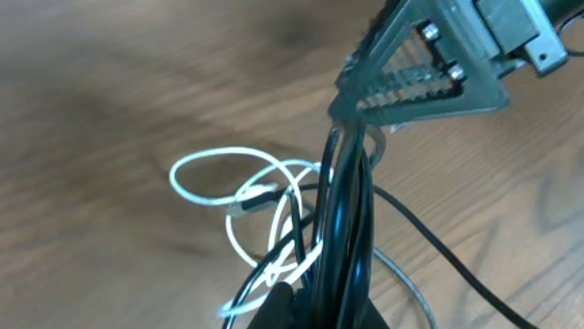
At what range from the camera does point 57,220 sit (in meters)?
0.33

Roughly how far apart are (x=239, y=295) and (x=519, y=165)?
30.4 centimetres

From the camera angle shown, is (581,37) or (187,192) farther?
(581,37)

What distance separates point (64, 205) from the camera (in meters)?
0.33

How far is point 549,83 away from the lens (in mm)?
478

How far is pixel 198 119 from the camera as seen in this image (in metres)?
0.37

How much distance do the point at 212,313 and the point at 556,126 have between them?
399 mm

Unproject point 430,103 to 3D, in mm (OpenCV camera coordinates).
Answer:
(62, -27, 193)

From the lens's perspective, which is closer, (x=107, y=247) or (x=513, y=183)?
(x=107, y=247)

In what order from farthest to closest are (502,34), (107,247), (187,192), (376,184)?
(376,184), (187,192), (107,247), (502,34)

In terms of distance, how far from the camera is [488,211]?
0.40 meters

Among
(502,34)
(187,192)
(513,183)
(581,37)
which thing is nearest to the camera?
(502,34)

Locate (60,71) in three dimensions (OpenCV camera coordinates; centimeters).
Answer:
(-18.6, -7.5, 36.3)

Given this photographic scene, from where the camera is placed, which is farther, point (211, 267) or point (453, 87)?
point (211, 267)

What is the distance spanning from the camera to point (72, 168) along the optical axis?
34.0cm

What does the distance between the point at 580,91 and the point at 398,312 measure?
347 millimetres

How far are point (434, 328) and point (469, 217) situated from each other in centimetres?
10.7

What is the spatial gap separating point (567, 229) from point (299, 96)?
0.29 m

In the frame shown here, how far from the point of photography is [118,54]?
379 millimetres

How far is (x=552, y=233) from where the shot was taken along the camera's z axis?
1.350 feet

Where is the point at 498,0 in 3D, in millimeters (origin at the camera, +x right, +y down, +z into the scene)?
(83, -66, 169)

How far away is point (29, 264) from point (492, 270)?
1.210ft

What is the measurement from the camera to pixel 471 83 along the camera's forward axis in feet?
0.60
